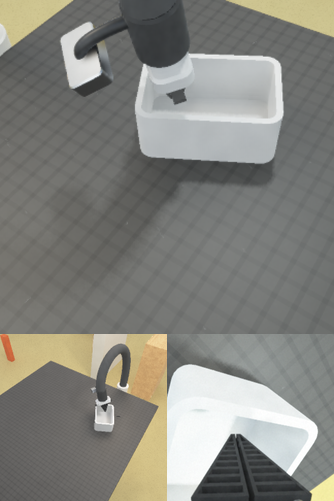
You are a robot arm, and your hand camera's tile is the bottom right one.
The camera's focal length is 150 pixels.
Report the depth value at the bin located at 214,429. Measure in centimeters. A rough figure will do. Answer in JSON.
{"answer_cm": 18}
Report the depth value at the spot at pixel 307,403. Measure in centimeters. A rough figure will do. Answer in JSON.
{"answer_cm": 22}
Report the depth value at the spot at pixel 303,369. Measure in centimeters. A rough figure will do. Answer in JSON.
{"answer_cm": 19}
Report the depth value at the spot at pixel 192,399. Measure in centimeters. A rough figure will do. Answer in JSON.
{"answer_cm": 8}
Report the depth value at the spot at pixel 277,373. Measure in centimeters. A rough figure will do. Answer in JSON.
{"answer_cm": 18}
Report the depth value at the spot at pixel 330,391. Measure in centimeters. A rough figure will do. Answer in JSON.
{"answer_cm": 23}
